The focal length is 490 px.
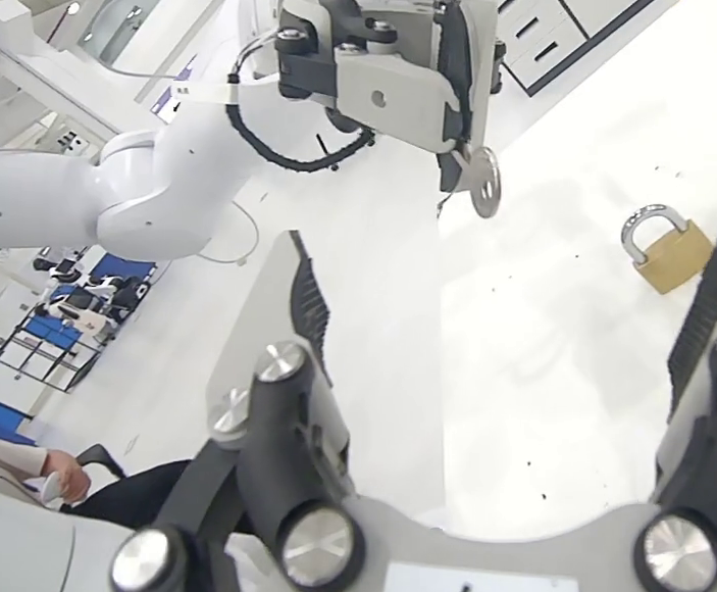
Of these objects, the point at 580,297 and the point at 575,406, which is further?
the point at 580,297

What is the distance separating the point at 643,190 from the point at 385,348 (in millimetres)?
1728

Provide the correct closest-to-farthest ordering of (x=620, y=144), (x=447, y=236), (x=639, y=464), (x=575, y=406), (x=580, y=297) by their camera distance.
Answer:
(x=639, y=464) → (x=575, y=406) → (x=580, y=297) → (x=620, y=144) → (x=447, y=236)

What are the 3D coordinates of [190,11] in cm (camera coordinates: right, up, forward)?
(-199.5, 333.7, 588.7)

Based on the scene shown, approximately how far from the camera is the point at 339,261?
2.948 m

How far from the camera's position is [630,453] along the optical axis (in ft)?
0.825

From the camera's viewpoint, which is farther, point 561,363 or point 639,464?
point 561,363

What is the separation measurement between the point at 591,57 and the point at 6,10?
475.2cm

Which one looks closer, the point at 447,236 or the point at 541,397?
the point at 541,397

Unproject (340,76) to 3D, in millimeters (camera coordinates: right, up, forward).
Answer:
(-6, 76, 167)

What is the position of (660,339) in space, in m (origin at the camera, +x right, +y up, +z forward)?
(0.181, -0.030, 0.264)

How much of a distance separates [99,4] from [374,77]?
7053 mm

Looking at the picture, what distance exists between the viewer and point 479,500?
0.334 m

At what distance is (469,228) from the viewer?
0.531 meters

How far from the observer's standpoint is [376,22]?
173 mm

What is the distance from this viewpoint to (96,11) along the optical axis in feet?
18.861

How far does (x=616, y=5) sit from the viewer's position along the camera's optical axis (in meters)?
1.789

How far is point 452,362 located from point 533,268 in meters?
0.110

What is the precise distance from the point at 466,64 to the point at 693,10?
0.420 meters

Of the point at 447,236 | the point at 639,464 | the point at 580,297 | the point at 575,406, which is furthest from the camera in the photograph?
the point at 447,236

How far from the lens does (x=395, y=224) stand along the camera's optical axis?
2587mm

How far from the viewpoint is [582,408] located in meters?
0.292

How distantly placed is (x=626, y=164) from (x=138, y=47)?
6.953 meters
